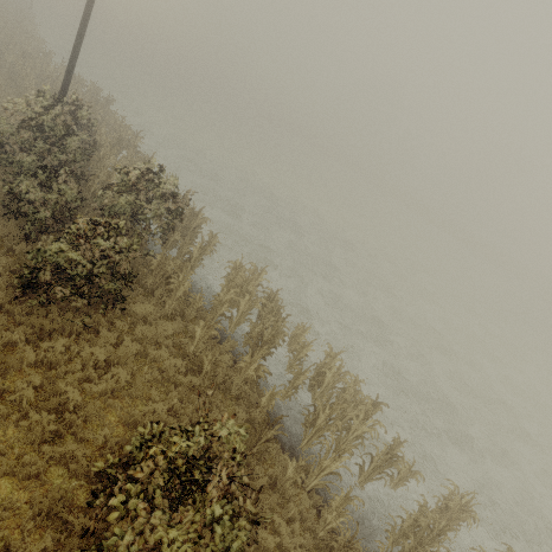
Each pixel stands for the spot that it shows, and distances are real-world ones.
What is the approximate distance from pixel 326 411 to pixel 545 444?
576 inches

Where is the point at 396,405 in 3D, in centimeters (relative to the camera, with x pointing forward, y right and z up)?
(1493, 452, -488)

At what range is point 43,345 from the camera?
8.45 m

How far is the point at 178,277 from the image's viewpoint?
12.5 metres

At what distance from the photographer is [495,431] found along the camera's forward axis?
17220 millimetres

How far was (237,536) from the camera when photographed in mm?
5579

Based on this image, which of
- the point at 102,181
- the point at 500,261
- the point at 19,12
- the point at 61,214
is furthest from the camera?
the point at 500,261

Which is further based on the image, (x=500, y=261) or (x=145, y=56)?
(x=145, y=56)

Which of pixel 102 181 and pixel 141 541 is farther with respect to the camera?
pixel 102 181

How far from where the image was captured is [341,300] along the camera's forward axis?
2053 cm

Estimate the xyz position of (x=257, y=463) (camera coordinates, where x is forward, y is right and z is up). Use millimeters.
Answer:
(9265, -464, -4456)

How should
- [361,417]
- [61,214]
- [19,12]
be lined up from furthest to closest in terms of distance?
[19,12] → [61,214] → [361,417]

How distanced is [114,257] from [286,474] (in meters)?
6.53

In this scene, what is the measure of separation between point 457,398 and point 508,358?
11.2 m

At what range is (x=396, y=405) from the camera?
49.0 ft

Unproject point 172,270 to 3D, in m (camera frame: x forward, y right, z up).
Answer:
(12.31, -3.43, 0.20)

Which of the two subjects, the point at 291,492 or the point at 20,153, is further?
the point at 20,153

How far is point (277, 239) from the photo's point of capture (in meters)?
23.2

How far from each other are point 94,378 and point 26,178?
714 centimetres
